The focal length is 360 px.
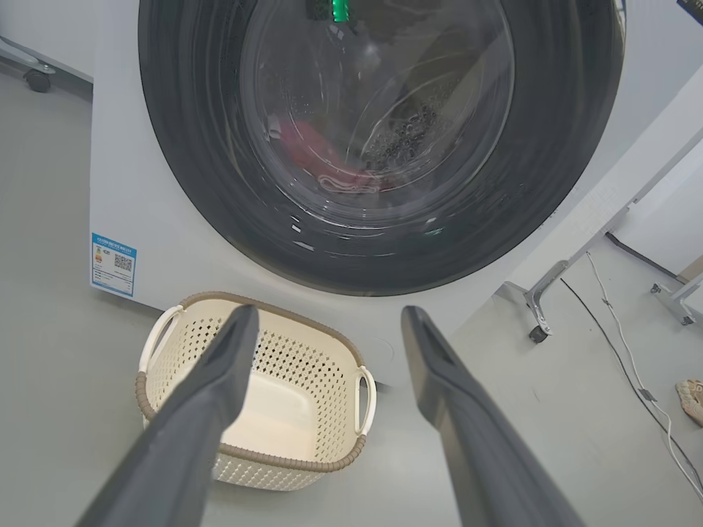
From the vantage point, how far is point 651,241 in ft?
9.023

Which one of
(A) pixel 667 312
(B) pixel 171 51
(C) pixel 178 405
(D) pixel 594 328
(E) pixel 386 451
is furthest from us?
(A) pixel 667 312

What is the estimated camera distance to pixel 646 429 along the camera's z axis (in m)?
1.077

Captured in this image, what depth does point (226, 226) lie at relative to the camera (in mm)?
432

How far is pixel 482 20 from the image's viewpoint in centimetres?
36.1

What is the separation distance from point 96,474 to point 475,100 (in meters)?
0.617

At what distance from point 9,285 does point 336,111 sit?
1.806 feet

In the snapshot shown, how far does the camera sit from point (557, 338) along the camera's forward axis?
1247 mm

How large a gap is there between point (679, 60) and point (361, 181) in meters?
0.358

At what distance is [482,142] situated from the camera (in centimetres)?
42.4

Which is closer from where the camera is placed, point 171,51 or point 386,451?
point 171,51

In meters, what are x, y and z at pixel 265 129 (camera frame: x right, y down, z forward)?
(-0.106, -0.165, 0.441)

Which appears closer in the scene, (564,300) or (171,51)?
(171,51)

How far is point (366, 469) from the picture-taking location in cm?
55.2

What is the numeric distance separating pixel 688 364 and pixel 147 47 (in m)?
2.403

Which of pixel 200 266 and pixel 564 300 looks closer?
pixel 200 266

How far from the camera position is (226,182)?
0.410 metres

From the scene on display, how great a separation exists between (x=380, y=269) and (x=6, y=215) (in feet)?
2.198

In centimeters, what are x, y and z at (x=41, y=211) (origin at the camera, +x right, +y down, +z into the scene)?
(-58.4, -10.0, 63.5)

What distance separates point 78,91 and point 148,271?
0.858m

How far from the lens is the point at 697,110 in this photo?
2.882ft

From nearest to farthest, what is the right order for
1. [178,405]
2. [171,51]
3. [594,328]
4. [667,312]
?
1. [178,405]
2. [171,51]
3. [594,328]
4. [667,312]

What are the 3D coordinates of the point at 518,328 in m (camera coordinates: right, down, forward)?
(0.550, 0.216, 1.175)
